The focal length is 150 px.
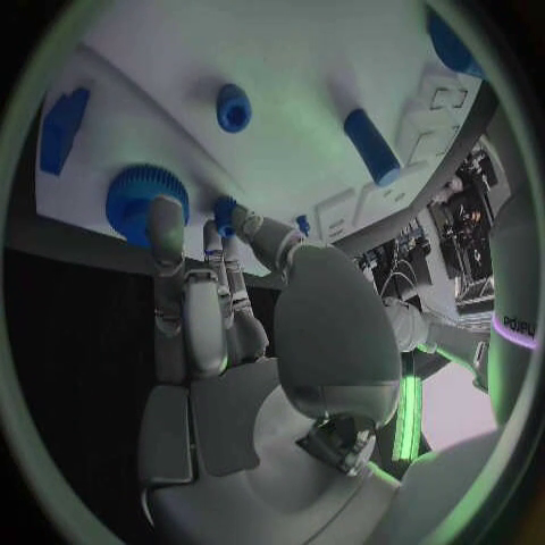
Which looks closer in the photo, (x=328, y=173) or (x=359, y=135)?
(x=359, y=135)

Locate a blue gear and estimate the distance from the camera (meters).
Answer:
(135,201), 0.067 meters

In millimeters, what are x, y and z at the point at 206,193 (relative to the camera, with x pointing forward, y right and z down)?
(102, -46, -47)

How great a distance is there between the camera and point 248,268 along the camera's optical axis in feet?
0.956

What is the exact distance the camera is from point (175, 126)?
51 mm

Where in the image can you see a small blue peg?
(226, 211)

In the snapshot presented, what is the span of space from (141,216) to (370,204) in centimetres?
26.2

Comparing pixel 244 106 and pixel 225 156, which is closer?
pixel 244 106

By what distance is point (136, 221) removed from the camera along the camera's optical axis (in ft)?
0.233

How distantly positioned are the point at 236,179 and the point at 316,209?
111mm

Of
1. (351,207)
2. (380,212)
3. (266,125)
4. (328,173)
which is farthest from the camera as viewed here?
(380,212)

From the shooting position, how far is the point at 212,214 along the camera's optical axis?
0.126 metres

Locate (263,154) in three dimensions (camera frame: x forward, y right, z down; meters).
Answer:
(0.083, -0.003, -0.058)

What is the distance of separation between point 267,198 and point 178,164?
7.7cm

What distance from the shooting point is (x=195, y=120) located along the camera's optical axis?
0.166 ft

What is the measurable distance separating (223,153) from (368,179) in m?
0.159

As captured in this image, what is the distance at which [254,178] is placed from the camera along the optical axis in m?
0.102

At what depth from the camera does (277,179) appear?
109 millimetres

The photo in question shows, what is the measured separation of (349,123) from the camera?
0.209 feet
